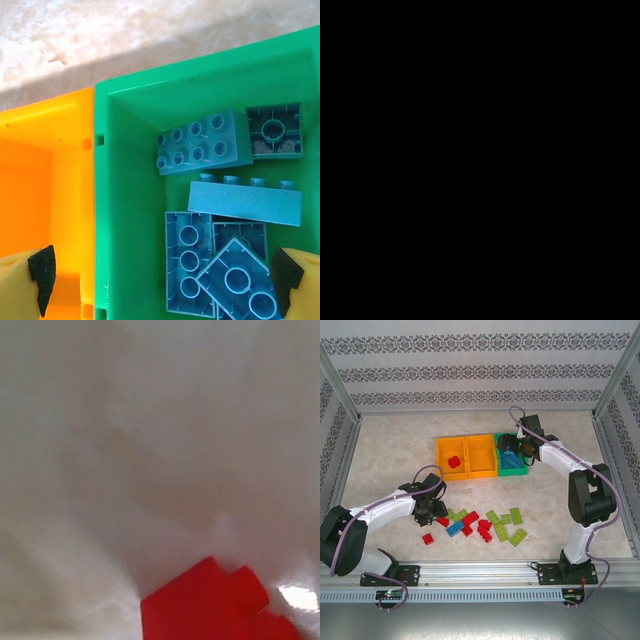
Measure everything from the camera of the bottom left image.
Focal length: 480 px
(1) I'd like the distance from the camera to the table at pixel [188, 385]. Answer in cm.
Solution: 8.9 centimetres, roughly.
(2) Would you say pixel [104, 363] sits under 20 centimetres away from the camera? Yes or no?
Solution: Yes
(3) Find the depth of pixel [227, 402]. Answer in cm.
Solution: 9.1 centimetres, roughly.
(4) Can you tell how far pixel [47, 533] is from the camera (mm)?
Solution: The camera is 97 millimetres from pixel [47, 533].
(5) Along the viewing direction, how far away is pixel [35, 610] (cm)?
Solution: Looks like 10.3 centimetres.
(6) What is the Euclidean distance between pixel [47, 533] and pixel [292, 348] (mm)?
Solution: It comes to 60 millimetres.
